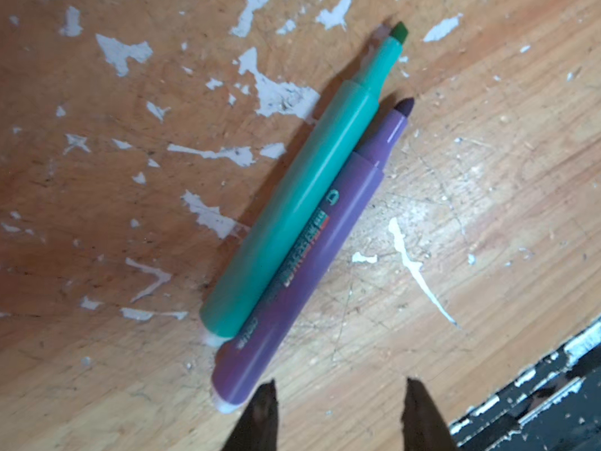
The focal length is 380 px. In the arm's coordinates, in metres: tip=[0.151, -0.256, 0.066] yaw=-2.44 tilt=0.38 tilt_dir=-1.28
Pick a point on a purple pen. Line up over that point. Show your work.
Purple pen: at (305, 259)
Spot straight below the gripper: (307, 308)
Error right in the image ≈ -0.002 m
Error up in the image ≈ 0.023 m
Image right, in the arm's axes = (cos(yaw), sin(yaw)) = (cos(-2.44), sin(-2.44)) = (-0.764, -0.645)
Image up, in the arm's axes = (-sin(yaw), cos(yaw)) = (0.645, -0.764)
Move = error right × image right + error up × image up = -0.002 × (-0.764, -0.645) + 0.023 × (0.645, -0.764) = (0.016, -0.016) m
New position = tip + move = (0.151, -0.256) + (0.016, -0.016) = (0.167, -0.272) m
Distance to move = √(0.016² + (-0.016)²) = 0.023 m
Lined up to begin with (within 0.02 m)? 0.023 ≥ 0.02, so no
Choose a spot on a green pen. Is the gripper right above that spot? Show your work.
Green pen: at (297, 188)
Spot straight below the gripper: (307, 308)
Error right in the image ≈ -0.004 m
Error up in the image ≈ 0.045 m
Image right, in the arm's axes = (cos(yaw), sin(yaw)) = (cos(-2.44), sin(-2.44)) = (-0.764, -0.645)
Image up, in the arm's axes = (-sin(yaw), cos(yaw)) = (0.645, -0.764)
Move = error right × image right + error up × image up = -0.004 × (-0.764, -0.645) + 0.045 × (0.645, -0.764) = (0.032, -0.032) m
New position = tip + move = (0.151, -0.256) + (0.032, -0.032) = (0.183, -0.288) m
Distance to move = √(0.032² + (-0.032)²) = 0.045 m
Lined up (within 0.02 m)? 0.045 ≥ 0.02, so no
